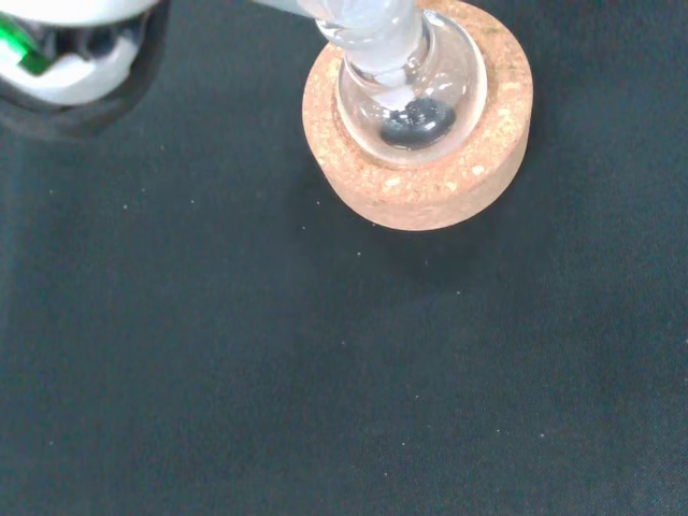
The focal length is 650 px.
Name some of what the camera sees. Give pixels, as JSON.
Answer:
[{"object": "cork ring", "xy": [417, 190]}]

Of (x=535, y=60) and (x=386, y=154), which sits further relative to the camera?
(x=535, y=60)

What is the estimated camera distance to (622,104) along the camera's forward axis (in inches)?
9.25

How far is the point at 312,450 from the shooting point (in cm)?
22.2

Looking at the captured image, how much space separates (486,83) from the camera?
8.44 inches

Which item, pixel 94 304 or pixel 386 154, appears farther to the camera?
pixel 94 304

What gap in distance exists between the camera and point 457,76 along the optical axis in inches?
8.28

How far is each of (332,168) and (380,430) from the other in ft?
0.293

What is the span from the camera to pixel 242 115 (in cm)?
26.8

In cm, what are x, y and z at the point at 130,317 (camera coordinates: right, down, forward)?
(-8.2, 2.2, 25.1)

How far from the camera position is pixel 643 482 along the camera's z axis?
198 millimetres

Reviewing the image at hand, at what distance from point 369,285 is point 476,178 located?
5.5cm

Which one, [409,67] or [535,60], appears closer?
[409,67]

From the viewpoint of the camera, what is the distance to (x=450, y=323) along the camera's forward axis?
0.737ft

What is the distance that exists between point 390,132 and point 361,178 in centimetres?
1.8

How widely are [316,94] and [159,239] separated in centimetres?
8.5

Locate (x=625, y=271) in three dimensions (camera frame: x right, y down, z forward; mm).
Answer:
(91, 4, 218)

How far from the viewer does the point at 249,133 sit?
264 mm
